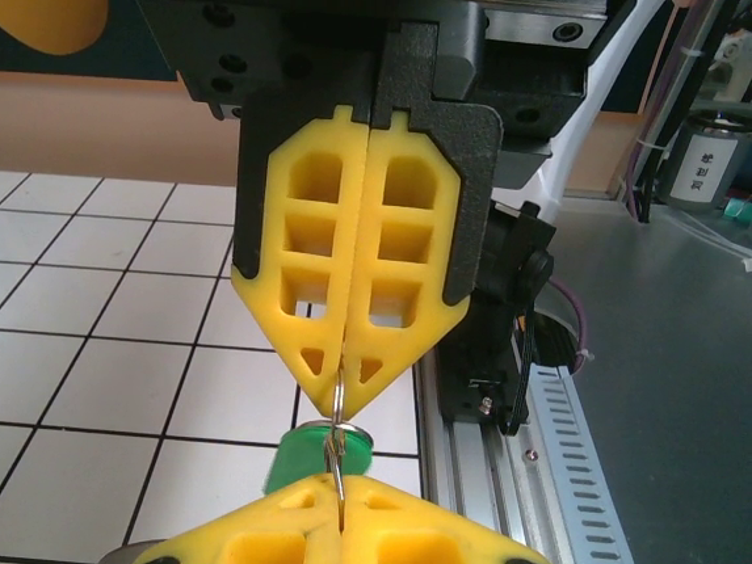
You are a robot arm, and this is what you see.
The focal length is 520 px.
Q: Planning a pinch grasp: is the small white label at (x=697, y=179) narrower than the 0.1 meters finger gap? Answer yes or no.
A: yes
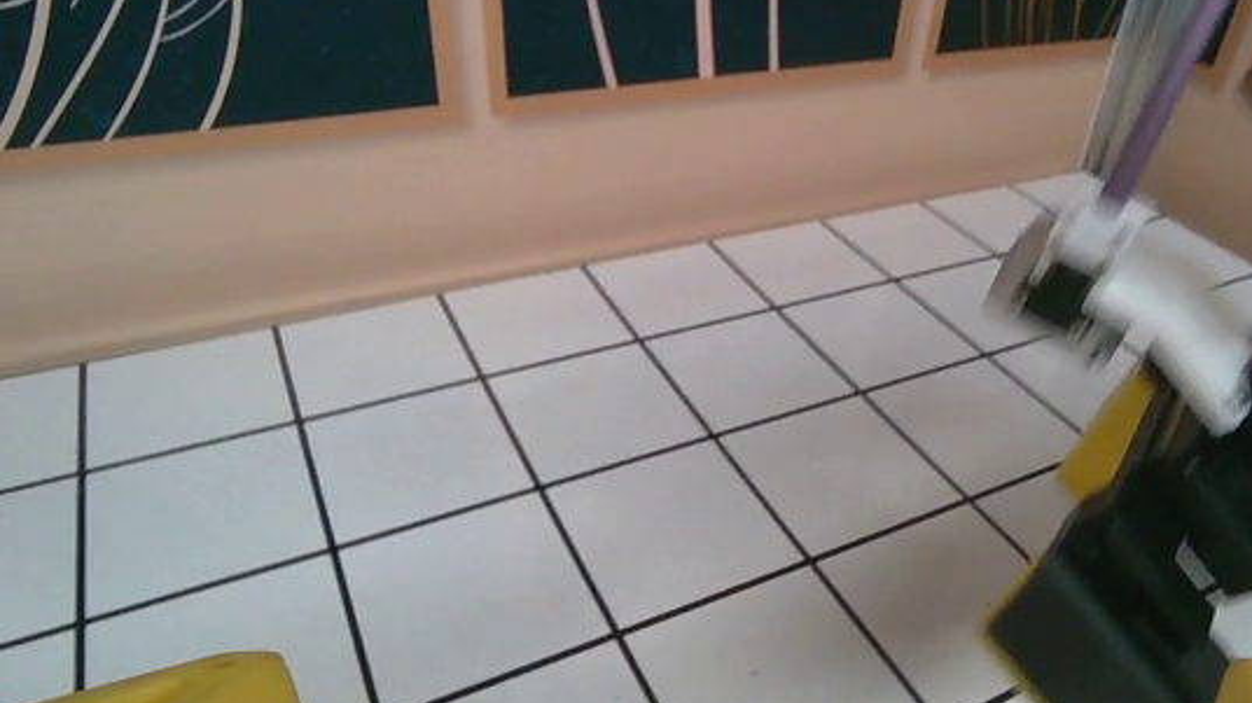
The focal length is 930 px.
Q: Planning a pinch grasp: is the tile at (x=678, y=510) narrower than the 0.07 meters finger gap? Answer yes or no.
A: no
